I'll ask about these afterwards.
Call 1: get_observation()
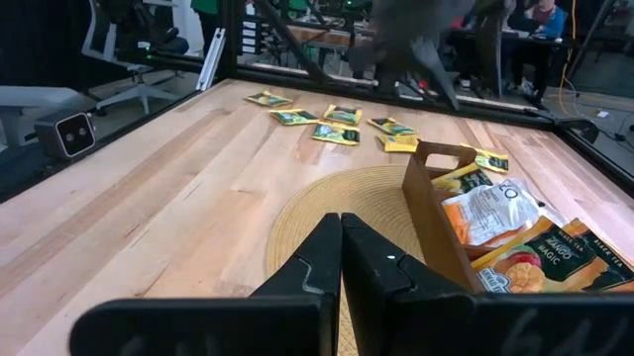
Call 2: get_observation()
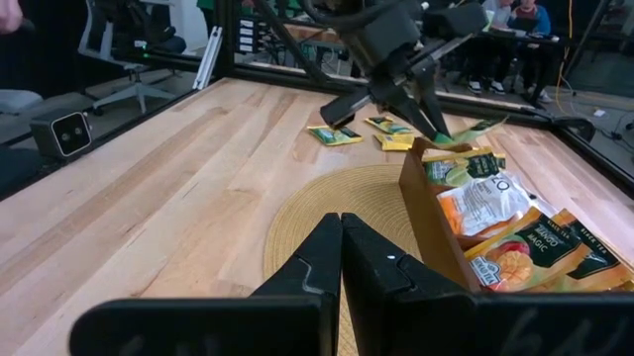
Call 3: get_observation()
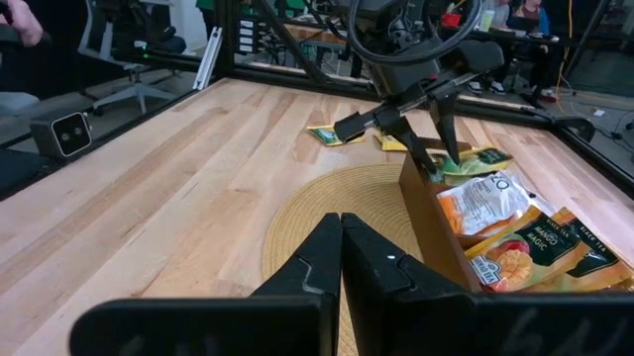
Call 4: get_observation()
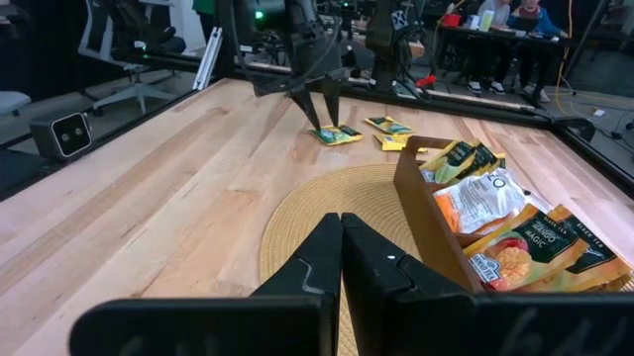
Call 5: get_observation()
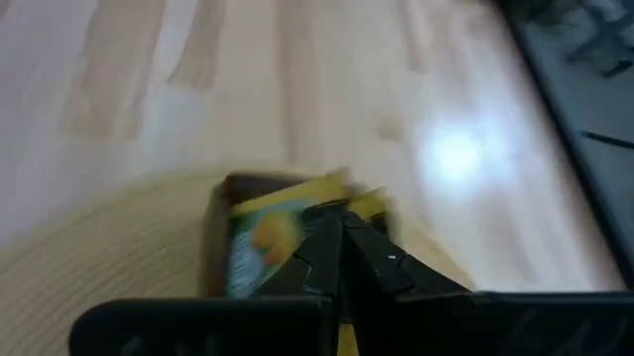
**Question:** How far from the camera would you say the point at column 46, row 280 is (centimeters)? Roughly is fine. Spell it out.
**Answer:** sixteen centimetres

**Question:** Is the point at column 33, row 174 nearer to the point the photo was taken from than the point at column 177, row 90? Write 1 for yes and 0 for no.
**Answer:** 1

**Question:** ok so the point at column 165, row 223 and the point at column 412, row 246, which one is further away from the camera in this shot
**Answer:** the point at column 412, row 246

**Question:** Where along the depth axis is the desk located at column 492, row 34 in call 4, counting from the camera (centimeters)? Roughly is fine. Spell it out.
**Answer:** three hundred sixteen centimetres

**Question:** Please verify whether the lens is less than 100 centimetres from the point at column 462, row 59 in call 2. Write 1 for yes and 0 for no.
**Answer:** 0

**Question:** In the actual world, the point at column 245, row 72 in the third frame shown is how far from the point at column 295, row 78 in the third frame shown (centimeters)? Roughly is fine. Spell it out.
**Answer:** twelve centimetres

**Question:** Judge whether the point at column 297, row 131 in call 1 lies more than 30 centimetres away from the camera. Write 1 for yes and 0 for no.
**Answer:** 1

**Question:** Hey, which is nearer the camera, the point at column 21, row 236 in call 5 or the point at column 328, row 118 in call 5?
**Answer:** the point at column 21, row 236 in call 5

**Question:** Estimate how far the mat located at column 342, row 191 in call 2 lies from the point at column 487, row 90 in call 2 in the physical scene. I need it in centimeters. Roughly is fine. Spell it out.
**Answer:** three hundred sixty centimetres

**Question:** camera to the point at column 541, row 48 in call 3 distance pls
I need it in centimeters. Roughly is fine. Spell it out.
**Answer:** three hundred thirty centimetres

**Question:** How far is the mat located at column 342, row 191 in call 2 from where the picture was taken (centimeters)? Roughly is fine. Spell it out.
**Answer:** thirty-eight centimetres

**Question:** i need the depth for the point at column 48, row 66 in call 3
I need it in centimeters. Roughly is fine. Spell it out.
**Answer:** two hundred thirty-eight centimetres

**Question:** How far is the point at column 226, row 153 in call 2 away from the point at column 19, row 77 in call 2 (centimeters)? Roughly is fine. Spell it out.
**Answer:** two hundred seventy-four centimetres

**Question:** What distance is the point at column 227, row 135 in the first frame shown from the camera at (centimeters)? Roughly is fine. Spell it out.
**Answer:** forty-nine centimetres

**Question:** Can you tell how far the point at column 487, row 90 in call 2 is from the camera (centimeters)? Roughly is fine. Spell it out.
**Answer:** three hundred thirty-eight centimetres

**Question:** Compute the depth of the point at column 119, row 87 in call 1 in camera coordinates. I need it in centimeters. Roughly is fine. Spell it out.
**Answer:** two hundred ninety-three centimetres

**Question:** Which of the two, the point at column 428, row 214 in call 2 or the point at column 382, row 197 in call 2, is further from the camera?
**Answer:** the point at column 382, row 197 in call 2

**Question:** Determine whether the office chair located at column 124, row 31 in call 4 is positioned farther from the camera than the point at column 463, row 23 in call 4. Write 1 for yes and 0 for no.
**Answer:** 0

